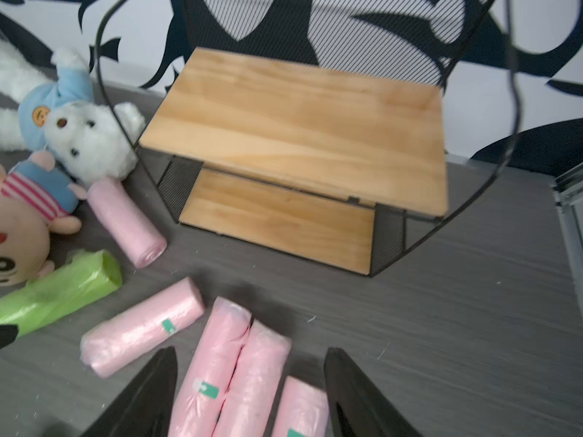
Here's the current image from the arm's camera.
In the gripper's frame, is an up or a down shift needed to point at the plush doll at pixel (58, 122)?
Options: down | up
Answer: up
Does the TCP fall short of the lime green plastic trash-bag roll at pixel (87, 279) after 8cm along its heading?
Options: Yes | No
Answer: Yes
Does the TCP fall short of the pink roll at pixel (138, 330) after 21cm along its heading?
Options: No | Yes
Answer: No
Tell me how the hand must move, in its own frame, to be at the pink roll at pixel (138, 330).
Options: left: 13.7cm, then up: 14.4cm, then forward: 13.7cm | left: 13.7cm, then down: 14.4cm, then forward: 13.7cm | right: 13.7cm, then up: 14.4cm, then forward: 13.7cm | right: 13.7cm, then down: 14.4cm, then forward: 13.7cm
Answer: left: 13.7cm, then down: 14.4cm, then forward: 13.7cm
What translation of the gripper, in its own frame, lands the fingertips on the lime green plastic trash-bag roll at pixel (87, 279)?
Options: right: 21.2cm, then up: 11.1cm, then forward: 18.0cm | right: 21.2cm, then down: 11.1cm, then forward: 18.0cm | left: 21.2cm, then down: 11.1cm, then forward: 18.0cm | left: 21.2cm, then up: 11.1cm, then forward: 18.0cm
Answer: left: 21.2cm, then down: 11.1cm, then forward: 18.0cm
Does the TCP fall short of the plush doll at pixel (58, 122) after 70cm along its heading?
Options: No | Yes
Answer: No
